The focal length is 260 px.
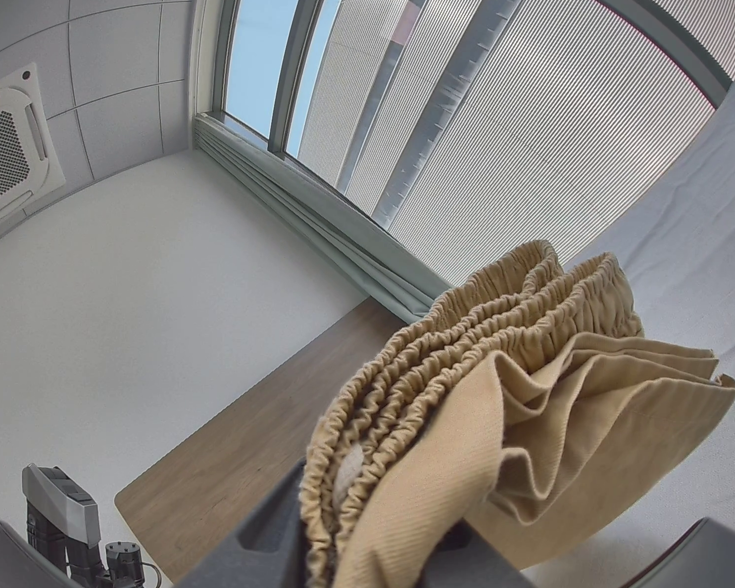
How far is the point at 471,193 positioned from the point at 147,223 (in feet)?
5.747

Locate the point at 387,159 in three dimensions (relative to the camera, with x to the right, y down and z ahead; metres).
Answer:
(0.096, -0.620, 1.126)

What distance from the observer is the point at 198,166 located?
1.707m

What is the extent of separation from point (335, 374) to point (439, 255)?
0.695 meters

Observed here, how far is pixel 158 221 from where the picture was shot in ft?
4.124

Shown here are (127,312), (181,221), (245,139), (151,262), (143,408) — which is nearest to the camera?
(143,408)

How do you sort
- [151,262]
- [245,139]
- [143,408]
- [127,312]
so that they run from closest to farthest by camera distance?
1. [143,408]
2. [127,312]
3. [151,262]
4. [245,139]

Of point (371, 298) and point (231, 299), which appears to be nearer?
point (231, 299)

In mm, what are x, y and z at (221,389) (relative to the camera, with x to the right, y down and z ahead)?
(-569, 362, 862)

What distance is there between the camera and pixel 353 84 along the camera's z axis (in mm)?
1059

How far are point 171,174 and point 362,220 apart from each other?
1.611m

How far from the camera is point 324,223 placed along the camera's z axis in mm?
1320

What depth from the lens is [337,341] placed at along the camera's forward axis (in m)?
1.148

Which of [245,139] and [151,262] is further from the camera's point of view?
[245,139]

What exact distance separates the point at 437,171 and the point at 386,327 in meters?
0.755

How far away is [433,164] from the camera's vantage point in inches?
39.46

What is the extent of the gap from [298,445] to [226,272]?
2.983 feet

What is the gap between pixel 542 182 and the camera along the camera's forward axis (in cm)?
77.9

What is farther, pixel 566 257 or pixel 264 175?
pixel 264 175

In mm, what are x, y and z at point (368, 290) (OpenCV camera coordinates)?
(7, -17, 1272)

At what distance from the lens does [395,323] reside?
1.311 metres

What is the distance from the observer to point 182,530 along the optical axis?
1.602 feet

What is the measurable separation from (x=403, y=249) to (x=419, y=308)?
0.275 meters
